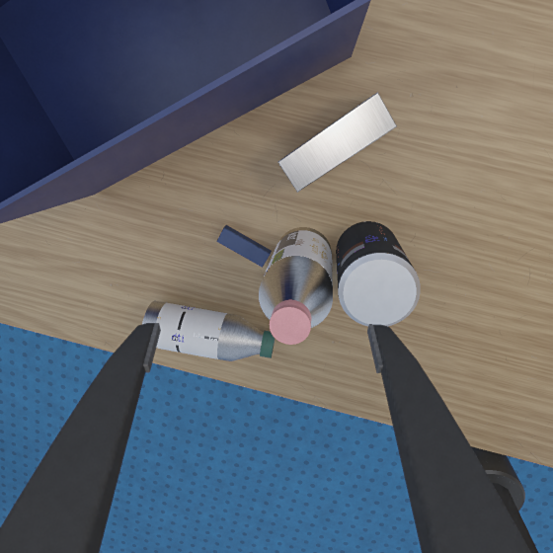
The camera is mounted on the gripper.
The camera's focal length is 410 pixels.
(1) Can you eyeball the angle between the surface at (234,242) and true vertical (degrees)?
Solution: 90°
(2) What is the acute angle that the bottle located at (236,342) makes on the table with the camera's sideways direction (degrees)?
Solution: 8°
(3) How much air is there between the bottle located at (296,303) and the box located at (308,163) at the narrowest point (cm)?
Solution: 4.6 centimeters
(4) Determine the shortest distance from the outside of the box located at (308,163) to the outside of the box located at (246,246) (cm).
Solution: 8.0 centimeters
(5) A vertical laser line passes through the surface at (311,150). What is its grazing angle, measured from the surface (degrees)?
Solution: 90°
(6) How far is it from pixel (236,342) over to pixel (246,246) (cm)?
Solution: 10.5 centimeters
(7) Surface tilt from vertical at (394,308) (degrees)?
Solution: 90°
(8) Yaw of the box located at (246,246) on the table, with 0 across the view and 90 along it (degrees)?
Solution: 29°
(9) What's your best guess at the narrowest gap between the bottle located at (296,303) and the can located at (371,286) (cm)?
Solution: 0.4 centimeters
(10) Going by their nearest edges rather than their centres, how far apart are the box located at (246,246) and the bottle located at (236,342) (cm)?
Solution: 6.4 centimeters
